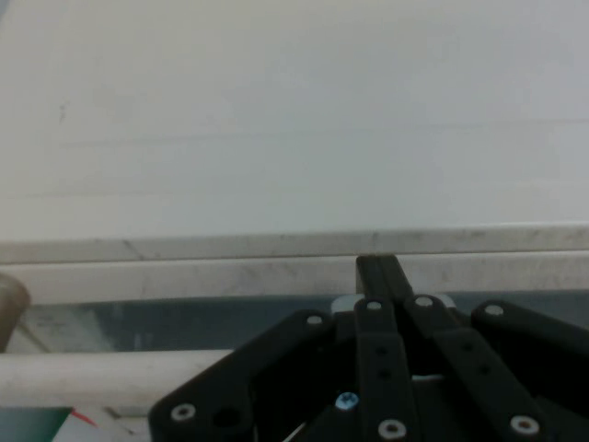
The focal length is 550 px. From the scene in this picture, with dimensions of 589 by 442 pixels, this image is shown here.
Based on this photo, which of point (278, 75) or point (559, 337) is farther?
point (278, 75)

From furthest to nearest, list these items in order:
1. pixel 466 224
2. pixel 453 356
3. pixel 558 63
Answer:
pixel 558 63
pixel 466 224
pixel 453 356

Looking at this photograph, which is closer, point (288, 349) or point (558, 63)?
point (288, 349)

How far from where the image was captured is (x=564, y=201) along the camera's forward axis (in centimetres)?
21.3

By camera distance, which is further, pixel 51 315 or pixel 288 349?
pixel 51 315

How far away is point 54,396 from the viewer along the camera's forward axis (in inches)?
8.10

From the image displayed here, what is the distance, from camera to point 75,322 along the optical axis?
0.281 m

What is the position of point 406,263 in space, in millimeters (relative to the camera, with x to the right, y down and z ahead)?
(45, 17, 223)

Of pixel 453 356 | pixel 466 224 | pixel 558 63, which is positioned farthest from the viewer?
pixel 558 63

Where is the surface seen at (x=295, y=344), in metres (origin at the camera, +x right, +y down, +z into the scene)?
(0.000, 0.029, 0.131)

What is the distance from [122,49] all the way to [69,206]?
0.097m

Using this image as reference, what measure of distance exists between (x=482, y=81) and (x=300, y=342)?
172 millimetres

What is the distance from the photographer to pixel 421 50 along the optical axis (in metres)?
0.267

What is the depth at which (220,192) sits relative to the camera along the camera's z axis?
0.227 metres

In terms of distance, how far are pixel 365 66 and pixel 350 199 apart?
7.8 centimetres

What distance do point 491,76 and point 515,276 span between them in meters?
0.091

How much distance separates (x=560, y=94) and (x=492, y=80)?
0.029 m

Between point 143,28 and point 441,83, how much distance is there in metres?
0.154

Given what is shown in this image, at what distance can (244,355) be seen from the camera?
0.127 meters

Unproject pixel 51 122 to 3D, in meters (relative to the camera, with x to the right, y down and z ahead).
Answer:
(-0.111, -0.044, 0.256)

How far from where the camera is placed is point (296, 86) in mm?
259

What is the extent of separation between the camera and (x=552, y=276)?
0.228 meters

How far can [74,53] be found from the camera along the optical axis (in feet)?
0.927
